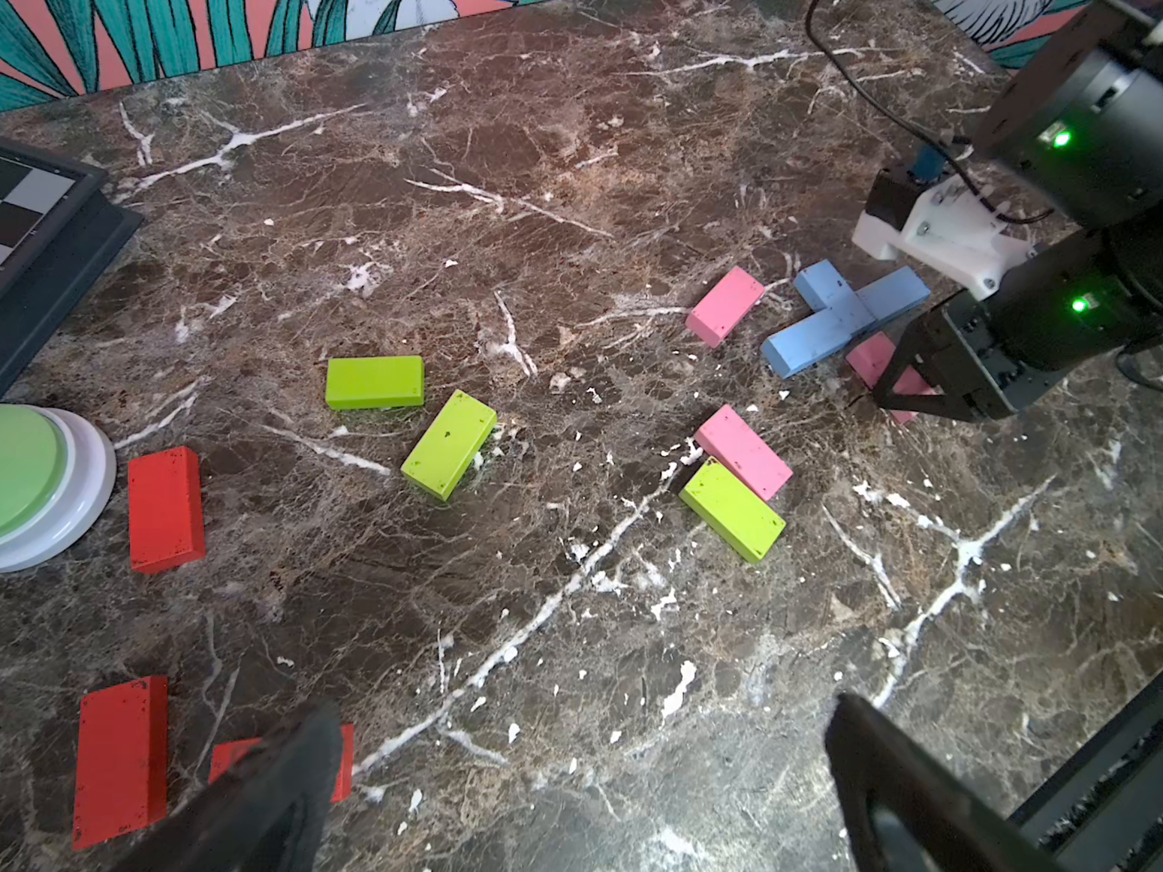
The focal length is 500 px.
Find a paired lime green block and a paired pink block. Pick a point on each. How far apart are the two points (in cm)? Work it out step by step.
Paired lime green block: at (721, 498), depth ≈ 31.5 cm
Paired pink block: at (726, 436), depth ≈ 33.3 cm
Difference in the image plane ≈ 3.7 cm
Depth difference = 33.3 - 31.5 = 1.8 cm
Total distance = √(difference in the image plane² + depth difference²) = √(3.7² + 1.8²) = 4.1 cm
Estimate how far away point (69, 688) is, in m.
0.255
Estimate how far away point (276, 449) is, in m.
0.312
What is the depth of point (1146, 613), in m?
0.333
